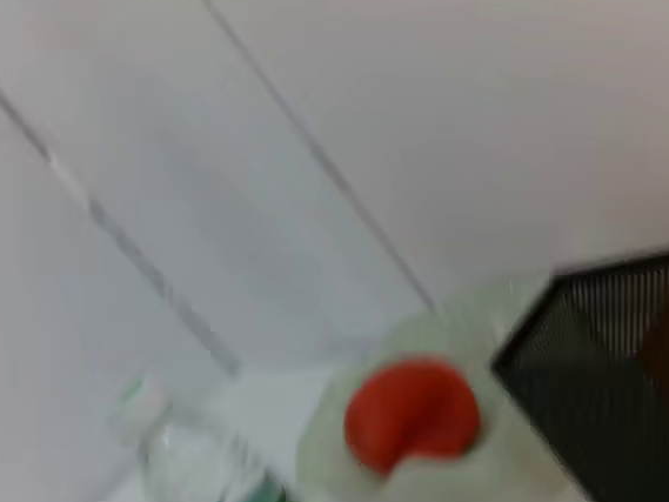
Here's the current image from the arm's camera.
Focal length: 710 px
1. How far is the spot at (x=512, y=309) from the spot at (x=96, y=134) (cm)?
It's about 50.9 cm.
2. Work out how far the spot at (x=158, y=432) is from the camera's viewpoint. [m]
I'd say 0.369 m.
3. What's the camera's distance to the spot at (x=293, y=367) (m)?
I'd say 0.845 m.
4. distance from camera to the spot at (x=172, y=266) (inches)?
The spot at (x=172, y=266) sits about 34.7 in away.
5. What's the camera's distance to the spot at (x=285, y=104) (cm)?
Roughly 59.7 cm from the viewpoint.
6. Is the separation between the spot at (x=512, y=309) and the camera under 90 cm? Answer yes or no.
yes
